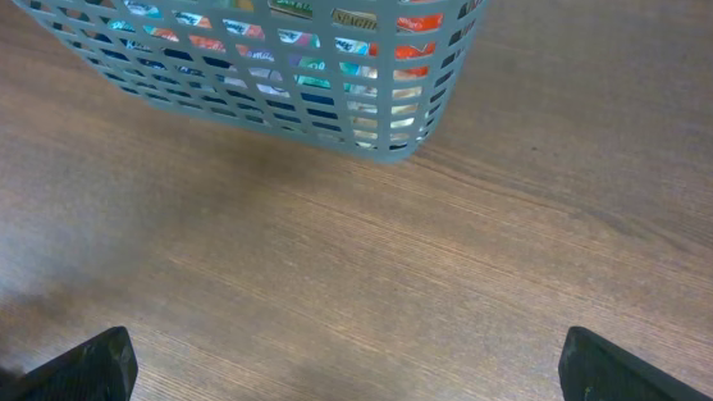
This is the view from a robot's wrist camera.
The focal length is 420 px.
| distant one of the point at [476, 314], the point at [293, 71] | point at [476, 314] |
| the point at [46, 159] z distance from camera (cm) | 44.9 |
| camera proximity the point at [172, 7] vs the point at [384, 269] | point at [172, 7] |
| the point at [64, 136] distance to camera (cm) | 46.0 |
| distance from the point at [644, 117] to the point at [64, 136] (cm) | 62.8 |
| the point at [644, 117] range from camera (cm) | 42.8 |
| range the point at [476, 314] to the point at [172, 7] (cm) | 32.9 |
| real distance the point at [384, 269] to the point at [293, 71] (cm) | 19.4 |
